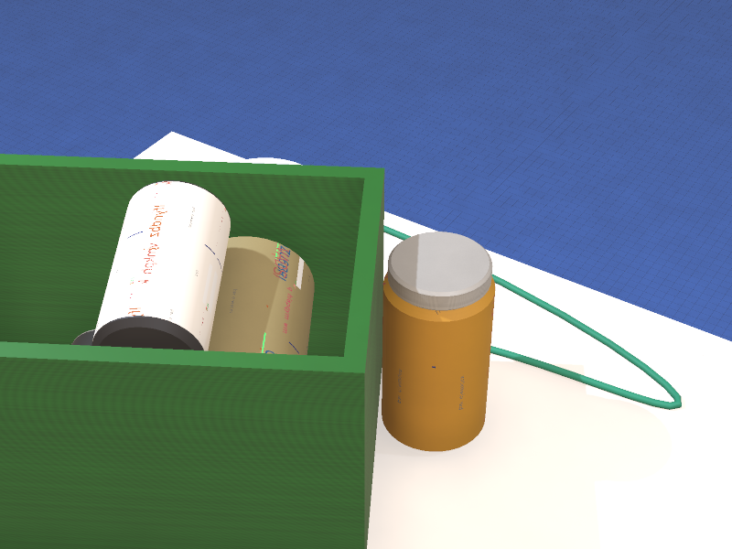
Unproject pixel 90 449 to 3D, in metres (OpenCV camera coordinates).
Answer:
(-0.161, 0.102, 0.780)

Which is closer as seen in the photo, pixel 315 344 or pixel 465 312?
pixel 465 312

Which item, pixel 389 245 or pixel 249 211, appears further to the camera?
pixel 389 245

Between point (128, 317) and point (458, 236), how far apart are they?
0.234 meters

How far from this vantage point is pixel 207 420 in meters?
0.759

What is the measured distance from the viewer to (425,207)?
244.2 cm

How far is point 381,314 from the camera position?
927 mm

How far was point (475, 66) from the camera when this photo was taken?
284.5 cm

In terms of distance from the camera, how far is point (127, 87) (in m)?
2.775

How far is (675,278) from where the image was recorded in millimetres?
2279

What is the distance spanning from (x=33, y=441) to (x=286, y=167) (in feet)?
0.799

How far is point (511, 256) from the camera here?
7.633 feet

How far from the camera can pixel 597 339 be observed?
3.299 feet

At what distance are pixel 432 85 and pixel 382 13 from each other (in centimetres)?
33.5

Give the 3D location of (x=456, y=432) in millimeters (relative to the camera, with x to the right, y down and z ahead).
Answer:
(61, 106, 901)

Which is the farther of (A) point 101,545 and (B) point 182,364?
(A) point 101,545

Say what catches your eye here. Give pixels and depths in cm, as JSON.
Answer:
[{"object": "can", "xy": [166, 270], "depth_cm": 77.7}]

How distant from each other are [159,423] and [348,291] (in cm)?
21.5
